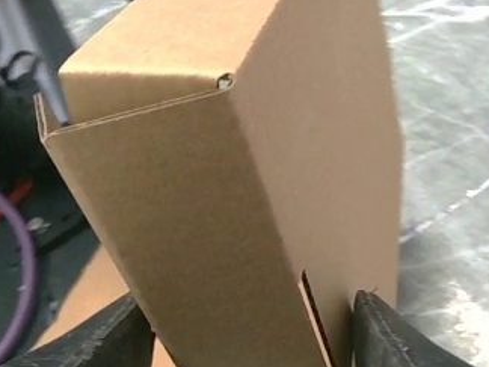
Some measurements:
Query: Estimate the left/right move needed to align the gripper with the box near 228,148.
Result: left by 0.002 meters
